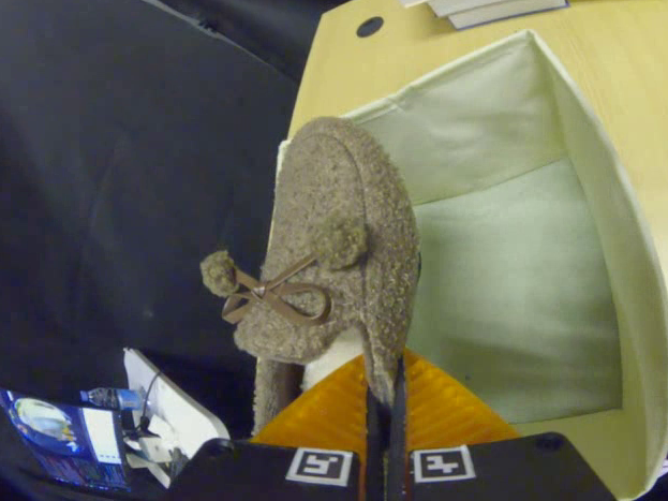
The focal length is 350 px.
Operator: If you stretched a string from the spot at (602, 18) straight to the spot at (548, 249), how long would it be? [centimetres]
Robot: 33.7 centimetres.
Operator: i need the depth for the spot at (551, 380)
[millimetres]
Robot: 244 millimetres.
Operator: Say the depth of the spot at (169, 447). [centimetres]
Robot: 62.2 centimetres.
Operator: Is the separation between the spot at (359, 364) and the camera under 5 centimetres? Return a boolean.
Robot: False
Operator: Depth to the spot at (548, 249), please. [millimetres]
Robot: 268 millimetres.
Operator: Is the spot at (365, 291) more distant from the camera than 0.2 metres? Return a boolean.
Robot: False
